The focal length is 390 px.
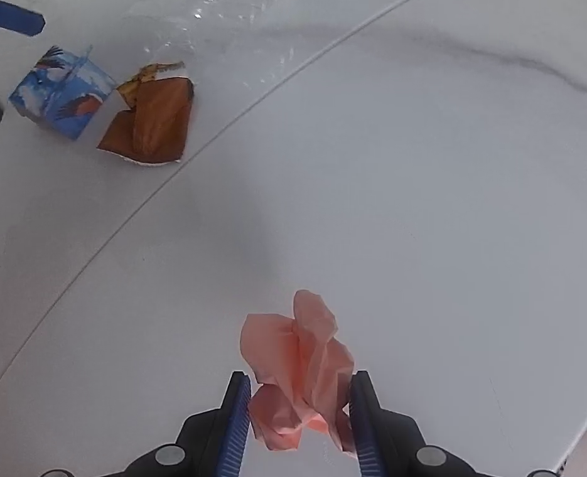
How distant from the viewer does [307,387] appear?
10.6cm

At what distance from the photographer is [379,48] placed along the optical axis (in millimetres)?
212

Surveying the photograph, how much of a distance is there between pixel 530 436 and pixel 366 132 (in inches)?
6.65

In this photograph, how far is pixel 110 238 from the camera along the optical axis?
0.641ft

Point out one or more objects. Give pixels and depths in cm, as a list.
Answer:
- crumpled pink paper (299, 376): 11.0 cm

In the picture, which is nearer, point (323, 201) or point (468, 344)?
point (468, 344)

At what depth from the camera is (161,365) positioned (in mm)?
169

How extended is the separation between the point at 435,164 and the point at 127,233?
163 mm

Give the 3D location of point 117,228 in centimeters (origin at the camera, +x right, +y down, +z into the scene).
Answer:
(-9.6, -0.8, 19.7)

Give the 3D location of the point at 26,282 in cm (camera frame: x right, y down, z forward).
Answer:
(-16.5, 2.2, 19.7)

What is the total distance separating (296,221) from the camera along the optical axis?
0.182 meters

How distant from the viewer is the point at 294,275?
17.4 centimetres

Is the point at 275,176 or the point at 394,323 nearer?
the point at 394,323

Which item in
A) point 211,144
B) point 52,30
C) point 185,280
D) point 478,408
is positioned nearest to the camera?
point 478,408

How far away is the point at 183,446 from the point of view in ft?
0.254

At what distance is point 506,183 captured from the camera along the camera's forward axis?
174 millimetres

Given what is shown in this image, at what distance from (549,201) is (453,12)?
14.6cm

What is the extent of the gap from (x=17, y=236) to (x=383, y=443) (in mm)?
247
